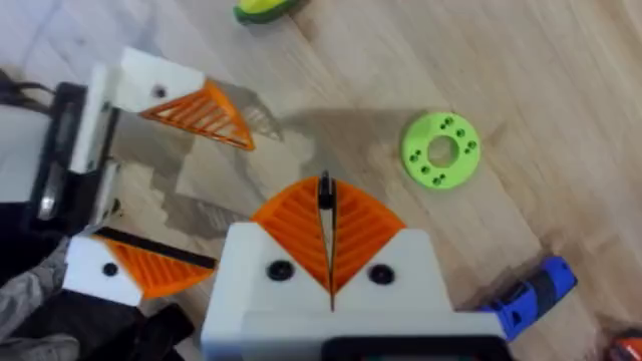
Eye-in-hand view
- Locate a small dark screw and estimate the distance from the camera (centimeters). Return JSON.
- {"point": [325, 189], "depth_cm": 18.7}
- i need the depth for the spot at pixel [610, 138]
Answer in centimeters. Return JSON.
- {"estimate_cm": 44.7}
